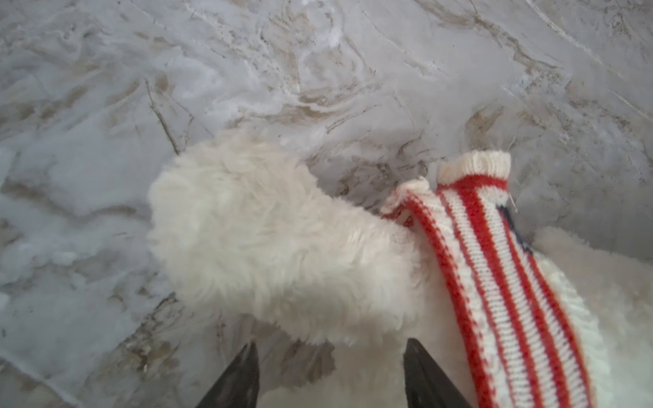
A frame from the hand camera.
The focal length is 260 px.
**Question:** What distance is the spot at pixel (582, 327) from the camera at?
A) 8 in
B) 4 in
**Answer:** B) 4 in

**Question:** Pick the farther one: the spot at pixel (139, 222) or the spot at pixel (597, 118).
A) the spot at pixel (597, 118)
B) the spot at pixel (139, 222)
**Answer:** A) the spot at pixel (597, 118)

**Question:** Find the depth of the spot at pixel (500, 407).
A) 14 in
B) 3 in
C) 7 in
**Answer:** B) 3 in

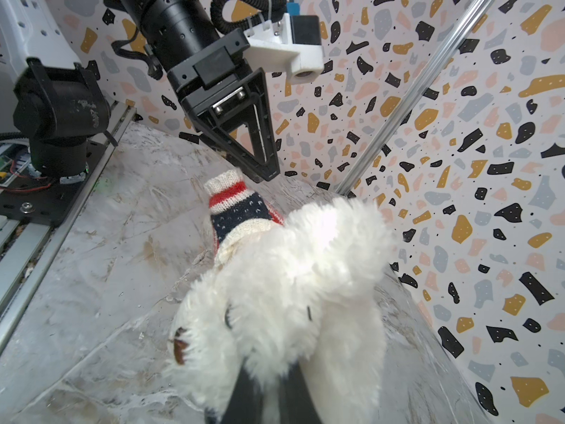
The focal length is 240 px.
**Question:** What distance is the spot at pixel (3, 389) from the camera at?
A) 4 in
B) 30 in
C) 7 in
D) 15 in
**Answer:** C) 7 in

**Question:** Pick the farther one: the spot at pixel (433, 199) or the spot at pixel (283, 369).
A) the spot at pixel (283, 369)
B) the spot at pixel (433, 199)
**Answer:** B) the spot at pixel (433, 199)

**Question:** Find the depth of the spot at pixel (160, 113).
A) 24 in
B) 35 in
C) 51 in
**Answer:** A) 24 in

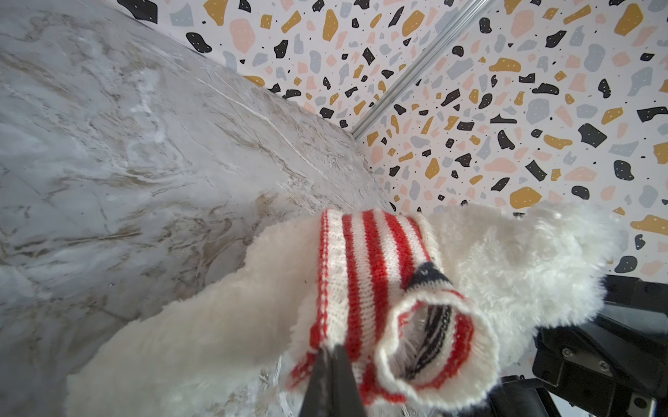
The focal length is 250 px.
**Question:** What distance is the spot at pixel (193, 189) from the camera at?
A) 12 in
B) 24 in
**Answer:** A) 12 in

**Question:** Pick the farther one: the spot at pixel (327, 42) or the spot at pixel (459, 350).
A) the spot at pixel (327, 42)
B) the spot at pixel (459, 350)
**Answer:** A) the spot at pixel (327, 42)

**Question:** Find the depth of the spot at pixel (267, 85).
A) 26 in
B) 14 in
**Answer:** A) 26 in

